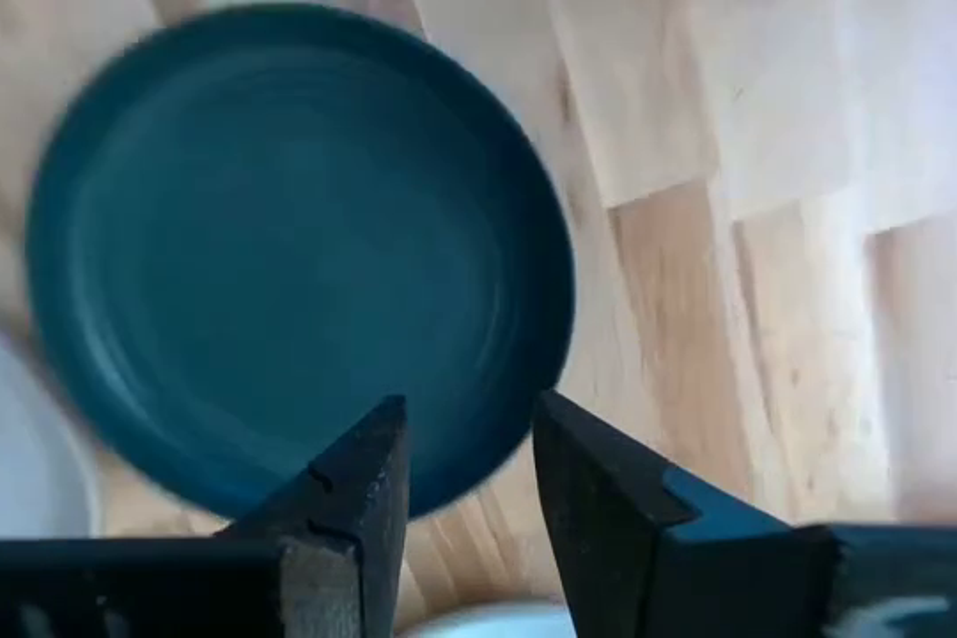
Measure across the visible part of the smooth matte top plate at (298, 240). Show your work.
Physical span ~ 19.3 cm
Edge pixels: (29, 263), (569, 258)
Apparent span = sqrt((569 - 29)**2 + (263 - 258)**2) = 540 px
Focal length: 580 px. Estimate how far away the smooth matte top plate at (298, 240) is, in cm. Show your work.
Depth = focal length * physical span / apparent span = 580 * 19.3 / 540 = 20.7 cm
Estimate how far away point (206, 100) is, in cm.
20.0
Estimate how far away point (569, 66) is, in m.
0.206
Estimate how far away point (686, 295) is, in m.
0.232
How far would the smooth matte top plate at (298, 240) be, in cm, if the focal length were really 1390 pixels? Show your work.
Depth = focal length * physical span / apparent span = 1390 * 19.3 / 540 = 49.7 cm
